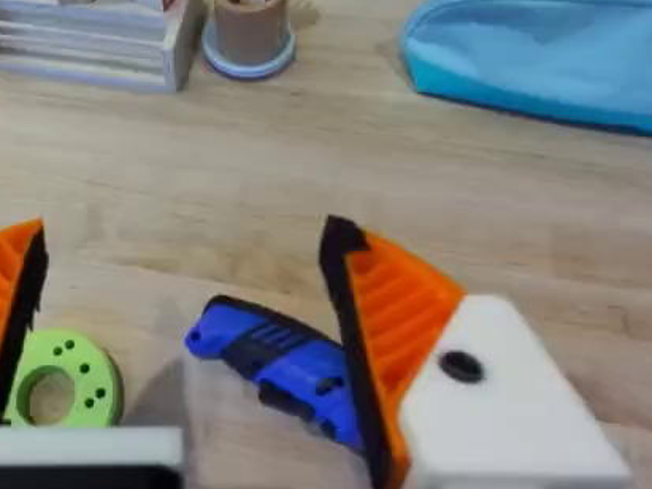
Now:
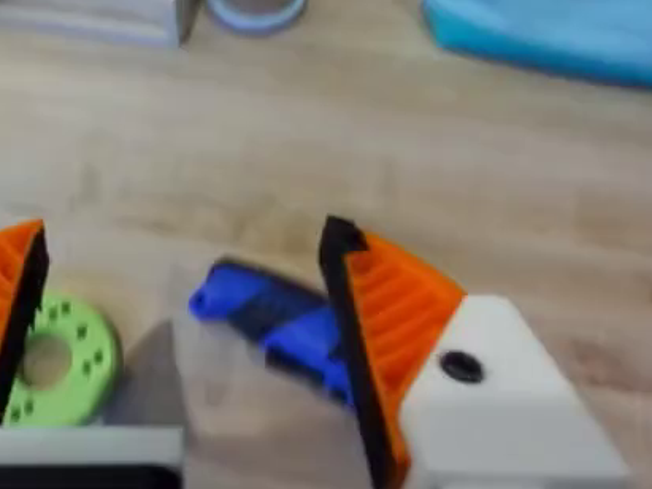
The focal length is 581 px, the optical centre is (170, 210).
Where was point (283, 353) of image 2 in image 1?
[275, 387]
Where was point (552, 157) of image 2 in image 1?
[529, 196]
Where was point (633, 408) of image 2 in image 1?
[611, 436]
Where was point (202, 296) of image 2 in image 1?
[197, 331]
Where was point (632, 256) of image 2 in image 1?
[606, 289]
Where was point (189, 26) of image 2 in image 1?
[186, 73]
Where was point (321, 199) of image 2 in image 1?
[310, 236]
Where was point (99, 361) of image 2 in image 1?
[101, 398]
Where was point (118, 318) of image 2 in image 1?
[119, 358]
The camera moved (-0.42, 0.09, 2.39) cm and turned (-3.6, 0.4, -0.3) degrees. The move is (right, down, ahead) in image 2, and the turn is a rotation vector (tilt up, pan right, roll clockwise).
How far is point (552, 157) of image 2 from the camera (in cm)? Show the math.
Same point in image 1: (529, 196)
Lens distortion: small
With the camera's turn undone = (529, 196) rotated by (3.6, -0.4, 0.3) degrees = (525, 161)
Parallax in x = 525 - 552 = -27 px
Pixels from centre = 525 - 170 = 355 px
Depth = (focal length * move right - pixels from centre * move ahead) / parallax = (581 * (-0.42) - 355 * 2.39) / (-27) = (-244.02 - 848.45) / (-27) = -1092.47 / (-27) = 40.5 cm
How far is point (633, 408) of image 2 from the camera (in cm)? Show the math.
Same point in image 1: (611, 436)
Lens distortion: small
With the camera's turn undone = (611, 436) rotated by (3.6, -0.4, 0.3) degrees = (594, 396)
Parallax in x = 594 - 633 = -39 px
Pixels from centre = 594 - 170 = 424 px
Depth = (focal length * move right - pixels from centre * move ahead) / parallax = (581 * (-0.42) - 424 * 2.39) / (-39) = (-244.02 - 1013.36) / (-39) = -1257.38 / (-39) = 32.2 cm
